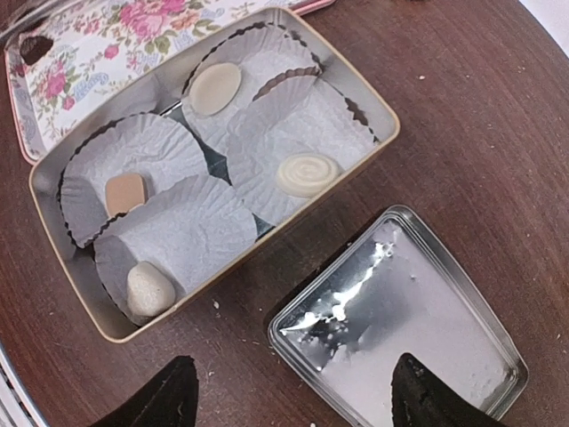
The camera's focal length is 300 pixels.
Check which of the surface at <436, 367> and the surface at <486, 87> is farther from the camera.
the surface at <486, 87>
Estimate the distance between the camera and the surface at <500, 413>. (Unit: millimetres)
about 169 mm
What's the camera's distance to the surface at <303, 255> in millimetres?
about 183 mm
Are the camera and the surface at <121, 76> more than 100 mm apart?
yep
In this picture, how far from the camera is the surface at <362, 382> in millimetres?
about 168 mm
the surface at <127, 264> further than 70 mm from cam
yep
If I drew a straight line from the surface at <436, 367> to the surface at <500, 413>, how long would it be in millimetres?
about 96 mm
